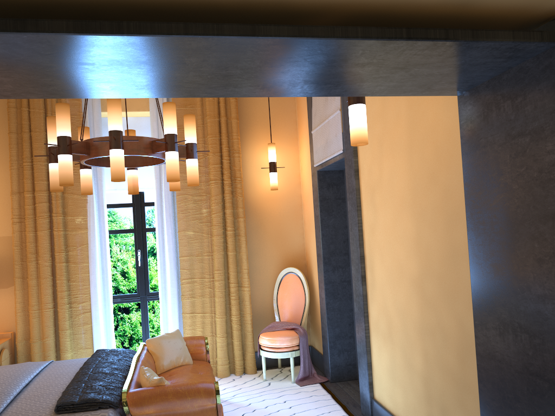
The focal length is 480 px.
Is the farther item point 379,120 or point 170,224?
point 170,224

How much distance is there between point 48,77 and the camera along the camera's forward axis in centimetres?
153

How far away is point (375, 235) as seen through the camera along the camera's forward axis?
142 inches

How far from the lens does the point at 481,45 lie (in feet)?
4.88

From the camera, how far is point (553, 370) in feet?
5.30

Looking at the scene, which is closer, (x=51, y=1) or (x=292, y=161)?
(x=51, y=1)

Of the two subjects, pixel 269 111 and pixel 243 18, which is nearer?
pixel 243 18

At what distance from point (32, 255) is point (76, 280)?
497 millimetres

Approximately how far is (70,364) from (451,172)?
3.41 metres

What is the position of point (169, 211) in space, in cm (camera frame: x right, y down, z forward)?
(-118, -7, 526)

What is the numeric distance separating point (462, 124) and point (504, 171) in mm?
341

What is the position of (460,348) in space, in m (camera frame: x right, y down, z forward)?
(0.98, 0.70, 2.56)

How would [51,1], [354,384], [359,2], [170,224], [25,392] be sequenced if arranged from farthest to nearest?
[170,224] > [354,384] > [25,392] > [359,2] > [51,1]

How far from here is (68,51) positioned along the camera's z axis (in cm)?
133

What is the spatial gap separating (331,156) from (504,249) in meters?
2.64

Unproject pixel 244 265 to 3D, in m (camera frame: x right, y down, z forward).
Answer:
(-0.37, 0.52, 5.36)

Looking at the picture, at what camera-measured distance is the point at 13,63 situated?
54.8 inches

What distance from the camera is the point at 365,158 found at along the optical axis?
12.2 ft

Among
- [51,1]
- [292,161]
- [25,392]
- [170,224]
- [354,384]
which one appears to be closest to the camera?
[51,1]

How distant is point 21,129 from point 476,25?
4.77 metres

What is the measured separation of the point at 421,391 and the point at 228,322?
9.01 feet

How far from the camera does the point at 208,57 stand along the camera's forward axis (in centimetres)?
144

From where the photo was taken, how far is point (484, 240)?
1946 millimetres
